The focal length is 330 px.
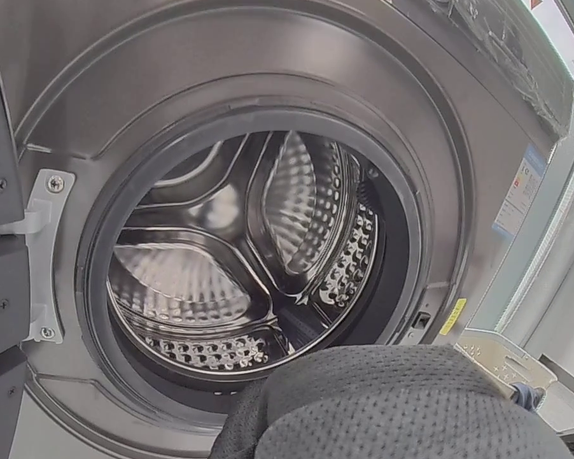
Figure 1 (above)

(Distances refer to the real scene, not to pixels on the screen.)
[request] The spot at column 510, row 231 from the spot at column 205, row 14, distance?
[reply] 39.8 centimetres
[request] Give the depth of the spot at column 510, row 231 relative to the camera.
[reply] 36.9 centimetres
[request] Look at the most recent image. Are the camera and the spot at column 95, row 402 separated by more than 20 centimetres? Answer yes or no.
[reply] Yes
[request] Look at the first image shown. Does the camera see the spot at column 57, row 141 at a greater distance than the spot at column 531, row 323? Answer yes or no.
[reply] No
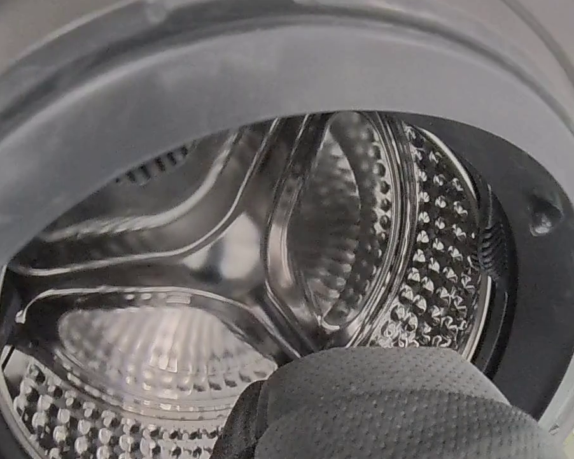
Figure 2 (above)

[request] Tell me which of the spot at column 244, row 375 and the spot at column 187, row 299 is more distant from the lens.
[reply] The spot at column 244, row 375
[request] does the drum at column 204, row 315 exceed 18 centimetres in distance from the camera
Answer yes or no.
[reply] Yes
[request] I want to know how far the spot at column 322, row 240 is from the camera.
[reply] 40.8 centimetres
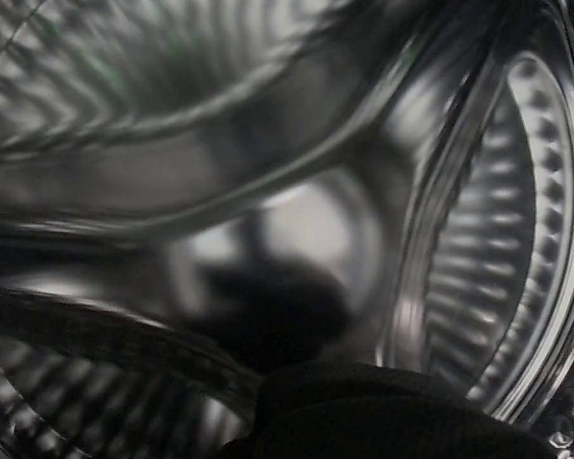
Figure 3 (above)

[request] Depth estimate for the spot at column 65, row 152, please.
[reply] 12.3 centimetres
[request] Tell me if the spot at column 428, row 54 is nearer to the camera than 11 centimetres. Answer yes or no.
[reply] No
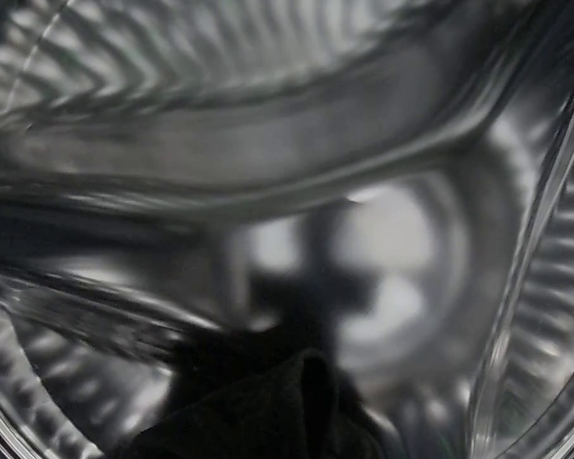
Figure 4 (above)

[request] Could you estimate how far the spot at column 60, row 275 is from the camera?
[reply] 11.6 centimetres
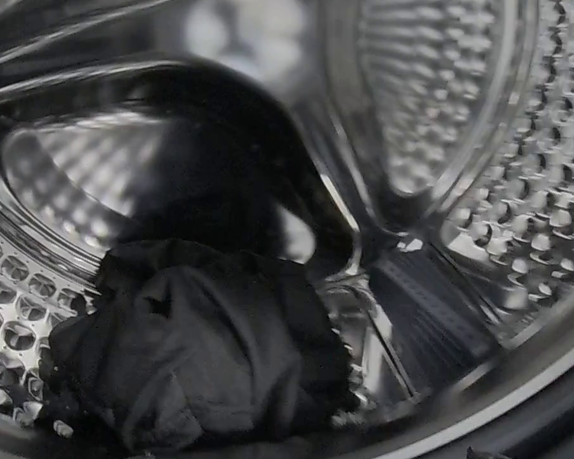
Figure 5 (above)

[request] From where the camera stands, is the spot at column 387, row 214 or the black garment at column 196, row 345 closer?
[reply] The black garment at column 196, row 345
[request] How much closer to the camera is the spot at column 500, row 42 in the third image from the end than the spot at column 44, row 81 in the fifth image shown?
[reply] 3.5 centimetres
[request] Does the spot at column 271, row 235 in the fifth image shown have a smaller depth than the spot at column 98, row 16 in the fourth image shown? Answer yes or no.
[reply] No
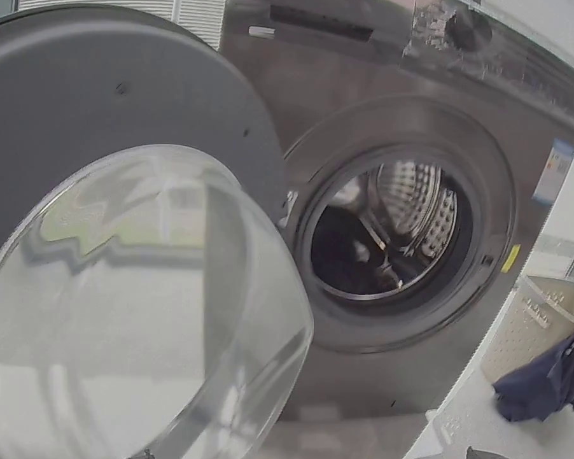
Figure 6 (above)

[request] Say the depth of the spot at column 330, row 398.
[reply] 63.4 centimetres
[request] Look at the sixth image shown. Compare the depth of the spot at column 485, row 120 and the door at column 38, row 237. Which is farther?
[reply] The spot at column 485, row 120
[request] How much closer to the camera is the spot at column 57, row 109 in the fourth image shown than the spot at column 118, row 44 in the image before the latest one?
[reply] 7.6 centimetres
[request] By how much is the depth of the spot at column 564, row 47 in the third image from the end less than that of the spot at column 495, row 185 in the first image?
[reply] 21.5 centimetres
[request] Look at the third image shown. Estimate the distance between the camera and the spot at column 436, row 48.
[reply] 14.0 centimetres
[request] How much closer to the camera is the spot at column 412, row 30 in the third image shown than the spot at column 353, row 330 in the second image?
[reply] 31.4 centimetres
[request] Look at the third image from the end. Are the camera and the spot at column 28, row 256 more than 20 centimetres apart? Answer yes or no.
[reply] No
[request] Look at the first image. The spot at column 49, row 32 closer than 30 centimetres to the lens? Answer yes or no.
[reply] Yes
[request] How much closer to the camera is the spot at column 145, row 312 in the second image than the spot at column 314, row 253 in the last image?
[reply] 19.6 centimetres
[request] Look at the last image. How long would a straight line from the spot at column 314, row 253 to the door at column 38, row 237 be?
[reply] 43.6 centimetres
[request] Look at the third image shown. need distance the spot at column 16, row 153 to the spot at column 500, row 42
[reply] 25.0 centimetres
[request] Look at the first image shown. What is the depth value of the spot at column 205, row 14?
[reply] 18.9 centimetres
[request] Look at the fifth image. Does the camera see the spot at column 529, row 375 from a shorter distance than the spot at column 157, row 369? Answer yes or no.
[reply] Yes
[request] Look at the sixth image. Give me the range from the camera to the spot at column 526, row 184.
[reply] 47.8 centimetres
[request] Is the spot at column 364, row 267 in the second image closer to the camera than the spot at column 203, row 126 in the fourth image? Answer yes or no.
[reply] No
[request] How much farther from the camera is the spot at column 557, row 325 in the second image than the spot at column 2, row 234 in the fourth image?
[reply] 2.0 centimetres
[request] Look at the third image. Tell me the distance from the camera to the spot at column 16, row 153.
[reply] 12.1 centimetres
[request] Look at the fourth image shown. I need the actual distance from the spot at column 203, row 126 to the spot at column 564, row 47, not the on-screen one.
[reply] 15.8 centimetres
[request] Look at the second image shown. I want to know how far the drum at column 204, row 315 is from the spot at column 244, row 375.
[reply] 11.3 centimetres
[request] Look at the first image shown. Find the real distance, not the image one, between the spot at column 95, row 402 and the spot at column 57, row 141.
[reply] 21.9 centimetres
